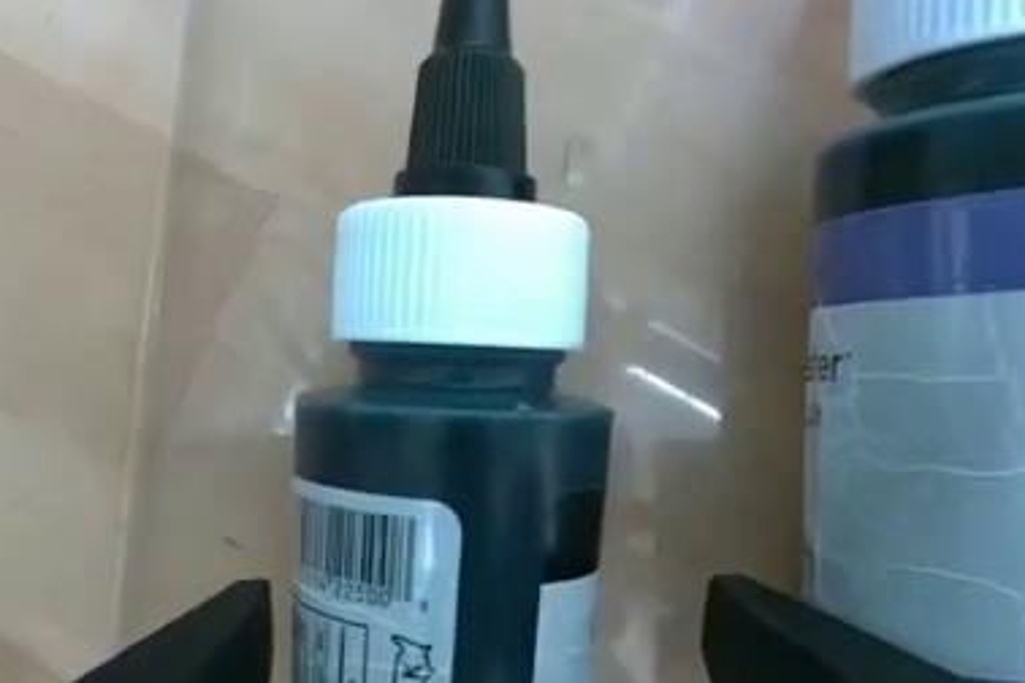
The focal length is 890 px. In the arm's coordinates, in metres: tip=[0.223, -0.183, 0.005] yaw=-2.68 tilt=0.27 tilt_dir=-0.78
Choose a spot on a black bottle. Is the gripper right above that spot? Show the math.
Black bottle: pixel (446, 619)
Spot straight below the gripper: (509, 627)
Gap right in the picture ≈ -0.006 m
Gap up in the picture ≈ 0.008 m
Picture right, in the arm's axes = (cos(yaw), sin(yaw)) = (cos(-2.68), sin(-2.68)) = (-0.895, -0.445)
Picture up, in the arm's axes = (-sin(yaw), cos(yaw)) = (0.445, -0.895)
Move = gap right * picture right + gap up * picture up = -0.006 * (-0.895, -0.445) + 0.008 * (0.445, -0.895) = (0.009, -0.004) m
New position = tip + move = (0.223, -0.183) + (0.009, -0.004) = (0.232, -0.187) m
Length of the move = sqrt(0.009^2 + (-0.004)^2) = 0.010 m
Lined up (within 0.02 m)? 0.010 < 0.02, so yes
